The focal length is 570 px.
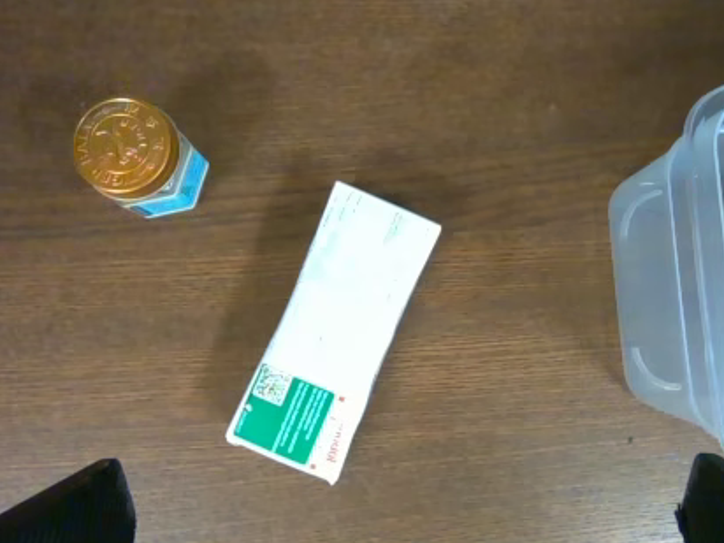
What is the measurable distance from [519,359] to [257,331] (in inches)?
4.98

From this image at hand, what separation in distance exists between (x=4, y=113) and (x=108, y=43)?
0.059m

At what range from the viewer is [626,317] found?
269 mm

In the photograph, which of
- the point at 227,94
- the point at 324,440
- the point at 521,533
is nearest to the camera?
the point at 324,440

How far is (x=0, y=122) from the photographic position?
11.42 inches

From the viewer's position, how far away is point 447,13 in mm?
291

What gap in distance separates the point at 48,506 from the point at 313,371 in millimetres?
167

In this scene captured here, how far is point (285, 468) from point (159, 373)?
0.243ft

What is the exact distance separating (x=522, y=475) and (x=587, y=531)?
0.042 metres

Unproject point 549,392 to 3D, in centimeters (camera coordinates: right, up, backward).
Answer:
(9.1, -5.9, -26.9)

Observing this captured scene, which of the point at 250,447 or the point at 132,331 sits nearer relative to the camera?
the point at 250,447

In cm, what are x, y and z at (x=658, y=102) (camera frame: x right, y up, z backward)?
(15.3, 8.7, -28.3)

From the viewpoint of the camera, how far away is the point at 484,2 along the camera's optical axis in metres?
0.291

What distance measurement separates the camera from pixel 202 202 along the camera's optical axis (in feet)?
0.929

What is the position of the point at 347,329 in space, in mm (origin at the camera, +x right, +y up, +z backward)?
(-6, -25, -245)

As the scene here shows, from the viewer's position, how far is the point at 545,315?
273 mm

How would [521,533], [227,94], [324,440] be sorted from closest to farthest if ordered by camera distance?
[324,440]
[521,533]
[227,94]

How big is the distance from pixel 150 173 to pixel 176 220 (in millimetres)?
54

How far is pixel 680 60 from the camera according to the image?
28.5 cm

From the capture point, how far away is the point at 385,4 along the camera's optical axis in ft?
0.959

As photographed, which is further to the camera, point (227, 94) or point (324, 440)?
point (227, 94)

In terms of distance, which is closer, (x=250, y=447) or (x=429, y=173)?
(x=250, y=447)

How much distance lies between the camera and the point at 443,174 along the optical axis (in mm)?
282
